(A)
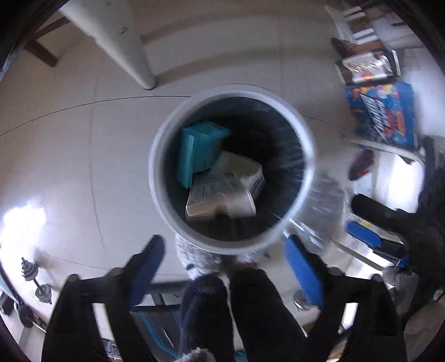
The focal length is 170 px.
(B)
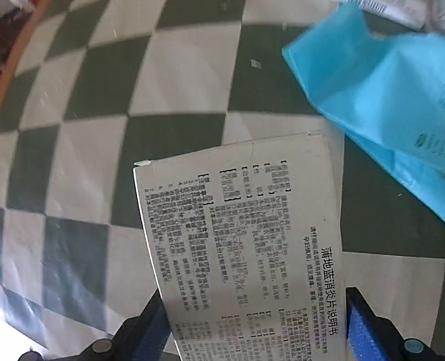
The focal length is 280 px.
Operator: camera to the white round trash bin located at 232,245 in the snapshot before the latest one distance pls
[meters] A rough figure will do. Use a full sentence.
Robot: The camera is separated from the white round trash bin located at 232,245 in the snapshot before the latest one by 0.26 metres.
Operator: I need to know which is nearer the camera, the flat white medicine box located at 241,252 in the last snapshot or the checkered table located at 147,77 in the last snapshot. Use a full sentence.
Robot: Comparing the flat white medicine box located at 241,252 in the last snapshot and the checkered table located at 147,77 in the last snapshot, the smaller distance from the camera belongs to the flat white medicine box.
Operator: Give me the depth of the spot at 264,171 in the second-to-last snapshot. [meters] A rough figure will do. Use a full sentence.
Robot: Looking through the camera, the spot at 264,171 in the second-to-last snapshot is about 0.35 metres away.
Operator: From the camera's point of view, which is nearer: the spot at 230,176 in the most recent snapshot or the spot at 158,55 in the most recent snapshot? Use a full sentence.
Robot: In the depth comparison of the spot at 230,176 in the most recent snapshot and the spot at 158,55 in the most recent snapshot, the closer one is the spot at 230,176 in the most recent snapshot.
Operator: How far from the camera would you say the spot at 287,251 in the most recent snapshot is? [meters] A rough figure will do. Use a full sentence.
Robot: The camera's distance to the spot at 287,251 in the most recent snapshot comes out to 0.09 metres.
